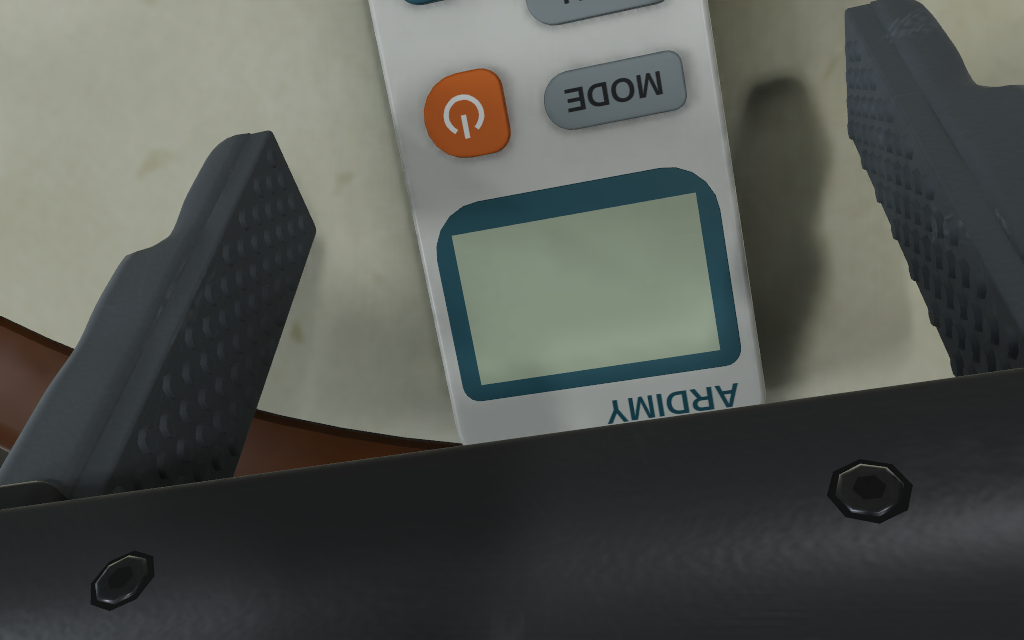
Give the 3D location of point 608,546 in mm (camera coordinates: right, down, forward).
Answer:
(6, 14, 60)

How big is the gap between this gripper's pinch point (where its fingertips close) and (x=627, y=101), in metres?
0.016

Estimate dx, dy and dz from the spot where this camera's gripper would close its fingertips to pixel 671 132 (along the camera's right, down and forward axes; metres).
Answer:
(0.019, -0.001, 0.010)

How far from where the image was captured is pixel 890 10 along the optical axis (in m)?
0.130

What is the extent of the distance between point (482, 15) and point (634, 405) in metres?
0.071

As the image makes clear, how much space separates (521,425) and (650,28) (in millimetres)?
71

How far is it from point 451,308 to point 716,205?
0.049 m

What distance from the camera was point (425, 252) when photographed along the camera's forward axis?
0.556ft

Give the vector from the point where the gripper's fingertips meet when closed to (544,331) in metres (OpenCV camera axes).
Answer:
(-0.001, 0.032, 0.019)

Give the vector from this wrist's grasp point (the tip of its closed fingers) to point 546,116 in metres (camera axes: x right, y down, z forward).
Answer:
(-0.001, -0.004, 0.012)

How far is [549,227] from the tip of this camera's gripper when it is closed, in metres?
0.021

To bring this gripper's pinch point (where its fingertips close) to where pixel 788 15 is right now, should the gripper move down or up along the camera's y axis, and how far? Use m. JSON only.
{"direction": "up", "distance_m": 0.024}

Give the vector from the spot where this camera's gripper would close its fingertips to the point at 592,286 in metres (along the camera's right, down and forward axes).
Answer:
(0.007, 0.024, 0.016)

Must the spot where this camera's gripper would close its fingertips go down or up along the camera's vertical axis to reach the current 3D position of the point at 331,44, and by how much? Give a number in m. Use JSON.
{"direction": "up", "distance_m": 0.023}

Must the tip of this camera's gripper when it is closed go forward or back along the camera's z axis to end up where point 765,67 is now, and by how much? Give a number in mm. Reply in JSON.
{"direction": "forward", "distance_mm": 23}

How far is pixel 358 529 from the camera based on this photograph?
0.066 m

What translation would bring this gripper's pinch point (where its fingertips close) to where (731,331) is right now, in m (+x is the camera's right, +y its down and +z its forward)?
(0.030, 0.031, 0.014)

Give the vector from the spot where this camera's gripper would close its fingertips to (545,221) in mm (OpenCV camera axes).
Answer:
(-1, 13, 15)

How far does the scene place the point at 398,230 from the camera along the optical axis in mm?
189

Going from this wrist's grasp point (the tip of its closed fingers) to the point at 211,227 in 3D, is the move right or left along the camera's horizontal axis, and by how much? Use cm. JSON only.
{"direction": "left", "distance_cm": 4.8}
